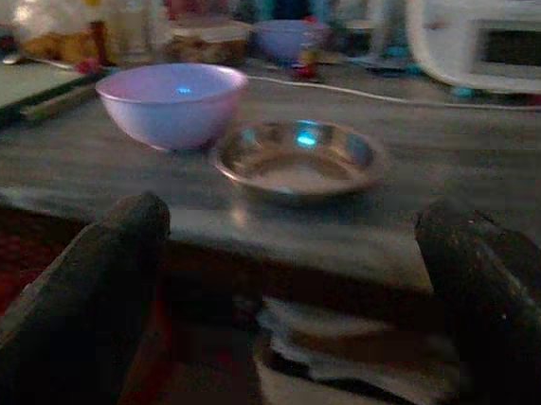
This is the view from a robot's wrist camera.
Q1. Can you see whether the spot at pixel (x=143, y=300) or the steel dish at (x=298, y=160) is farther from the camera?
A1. steel dish at (x=298, y=160)

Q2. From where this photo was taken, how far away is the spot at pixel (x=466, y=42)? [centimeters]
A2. 51.2

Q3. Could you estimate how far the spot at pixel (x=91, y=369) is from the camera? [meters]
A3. 0.063

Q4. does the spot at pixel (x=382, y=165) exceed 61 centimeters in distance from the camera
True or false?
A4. False.

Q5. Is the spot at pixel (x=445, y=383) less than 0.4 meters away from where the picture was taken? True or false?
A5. False.

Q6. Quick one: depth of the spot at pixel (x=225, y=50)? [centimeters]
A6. 61.8

